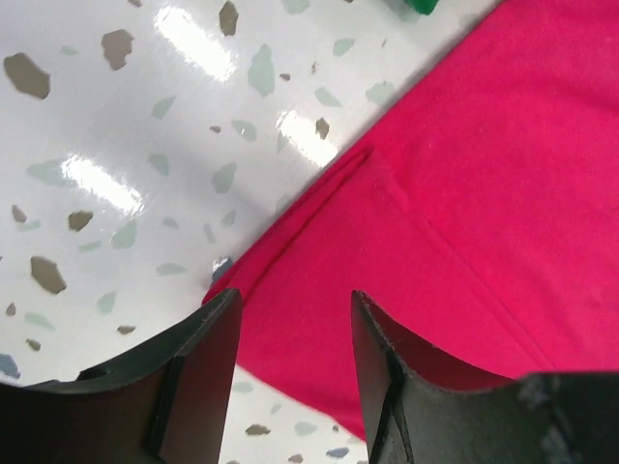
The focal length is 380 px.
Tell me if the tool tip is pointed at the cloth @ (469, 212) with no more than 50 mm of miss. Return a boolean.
false
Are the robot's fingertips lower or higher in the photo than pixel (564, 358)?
higher
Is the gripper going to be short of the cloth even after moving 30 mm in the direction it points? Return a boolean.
true
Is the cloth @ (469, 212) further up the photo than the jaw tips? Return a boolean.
true
